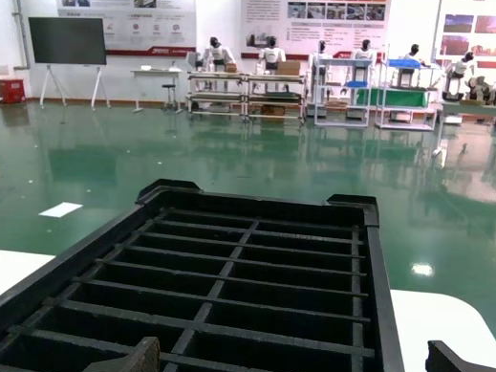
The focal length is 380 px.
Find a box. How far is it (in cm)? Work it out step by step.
Position in the image: (11, 92)
Edges: (10, 78), (12, 102)
Size in the image = √((12 − 10)² + (102 − 78)²) = 24 px
True size ≈ 41.8 cm
Depth = focal length × true size / size in the image = 380 × 41.8 / 24 = 661.8 cm
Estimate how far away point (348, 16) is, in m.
5.998
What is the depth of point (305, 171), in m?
3.672
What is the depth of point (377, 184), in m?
3.463
